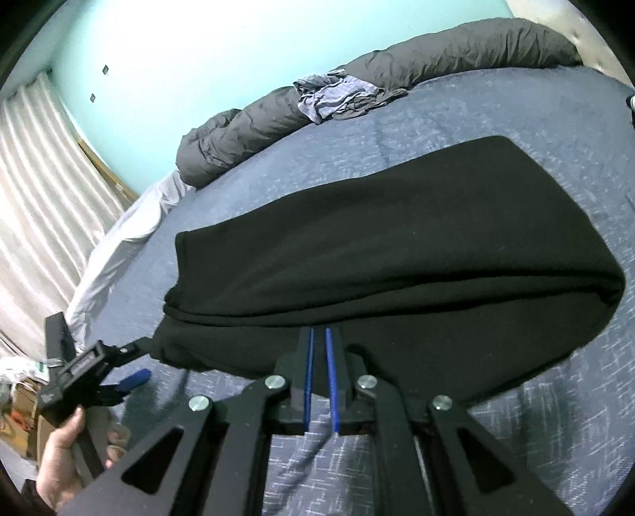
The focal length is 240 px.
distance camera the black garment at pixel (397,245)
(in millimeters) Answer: 151
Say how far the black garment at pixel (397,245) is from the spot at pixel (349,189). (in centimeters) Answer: 9.1
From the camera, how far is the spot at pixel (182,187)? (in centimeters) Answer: 116.4
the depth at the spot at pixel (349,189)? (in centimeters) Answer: 21.5
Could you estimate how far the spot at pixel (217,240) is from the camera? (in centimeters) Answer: 27.0
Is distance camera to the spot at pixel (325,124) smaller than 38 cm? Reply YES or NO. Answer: NO.
